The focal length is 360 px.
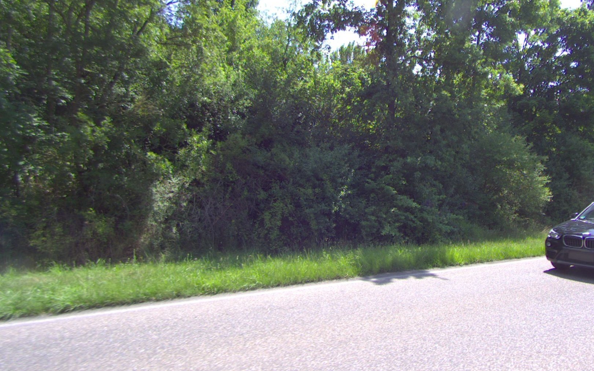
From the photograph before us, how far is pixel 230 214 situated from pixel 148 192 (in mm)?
2228

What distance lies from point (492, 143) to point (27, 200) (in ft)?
54.7

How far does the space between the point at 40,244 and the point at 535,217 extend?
19833 mm

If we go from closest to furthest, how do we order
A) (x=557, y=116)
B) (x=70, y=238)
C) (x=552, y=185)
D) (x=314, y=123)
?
(x=70, y=238), (x=314, y=123), (x=552, y=185), (x=557, y=116)

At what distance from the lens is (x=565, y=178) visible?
18.8 metres

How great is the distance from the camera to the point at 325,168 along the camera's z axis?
11486 millimetres

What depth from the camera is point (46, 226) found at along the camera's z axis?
357 inches

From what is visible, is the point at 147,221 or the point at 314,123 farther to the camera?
the point at 314,123

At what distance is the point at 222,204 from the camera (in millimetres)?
11089

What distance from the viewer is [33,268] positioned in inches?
318

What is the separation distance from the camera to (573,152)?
19.1m

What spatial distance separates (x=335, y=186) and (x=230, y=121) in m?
4.80

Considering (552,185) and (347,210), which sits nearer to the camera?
(347,210)

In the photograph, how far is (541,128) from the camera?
21604 millimetres

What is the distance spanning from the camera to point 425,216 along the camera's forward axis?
1135cm

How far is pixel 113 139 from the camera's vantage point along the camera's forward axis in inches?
390

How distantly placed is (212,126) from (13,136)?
19.1ft

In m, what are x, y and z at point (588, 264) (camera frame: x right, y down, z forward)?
(6.69, 1.73, 7.84)

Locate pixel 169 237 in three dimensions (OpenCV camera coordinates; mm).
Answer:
(-3343, 1310, 9692)

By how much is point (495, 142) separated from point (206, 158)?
12.5 metres

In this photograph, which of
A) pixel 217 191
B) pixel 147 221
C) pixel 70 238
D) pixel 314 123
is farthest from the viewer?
pixel 314 123

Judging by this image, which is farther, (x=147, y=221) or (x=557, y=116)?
(x=557, y=116)

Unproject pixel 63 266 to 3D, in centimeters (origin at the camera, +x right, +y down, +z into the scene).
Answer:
(-500, 167, 806)
